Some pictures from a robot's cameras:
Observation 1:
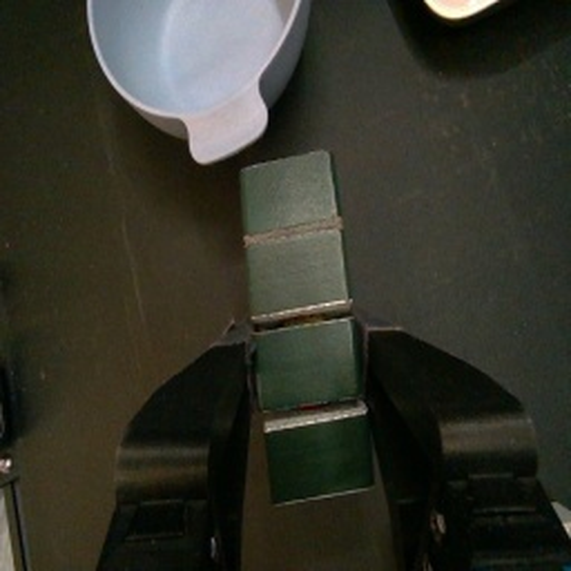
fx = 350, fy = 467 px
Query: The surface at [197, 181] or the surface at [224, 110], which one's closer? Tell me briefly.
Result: The surface at [224, 110], I think.
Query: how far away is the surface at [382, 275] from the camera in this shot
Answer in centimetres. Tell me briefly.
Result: I'd estimate 18.8 centimeters.
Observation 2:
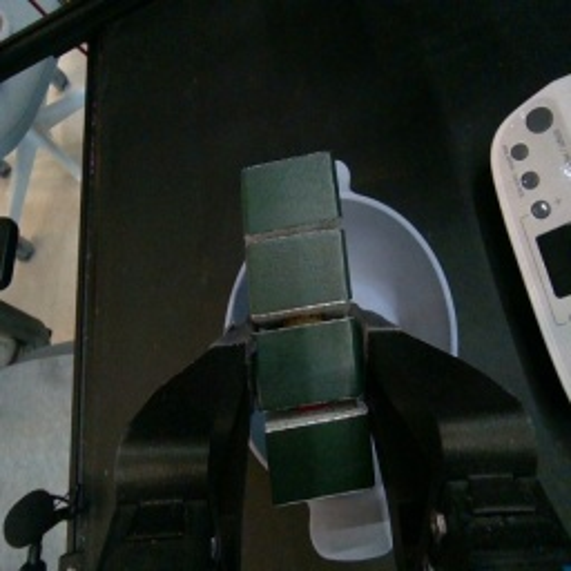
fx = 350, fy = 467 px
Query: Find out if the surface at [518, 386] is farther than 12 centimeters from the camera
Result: Yes
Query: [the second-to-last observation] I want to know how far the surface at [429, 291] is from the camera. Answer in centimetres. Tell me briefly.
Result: Roughly 18.2 centimeters from the viewpoint.
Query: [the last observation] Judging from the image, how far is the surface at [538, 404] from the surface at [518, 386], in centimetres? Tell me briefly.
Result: Estimated: 1.1 centimeters.
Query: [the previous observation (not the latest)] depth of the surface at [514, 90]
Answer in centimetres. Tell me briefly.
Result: It's roughly 18.8 centimeters from the lens.
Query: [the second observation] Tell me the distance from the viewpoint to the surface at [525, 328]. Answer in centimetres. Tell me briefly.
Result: Its depth is about 20.4 centimeters.
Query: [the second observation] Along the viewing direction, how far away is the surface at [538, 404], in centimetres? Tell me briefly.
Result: Roughly 19.2 centimeters.
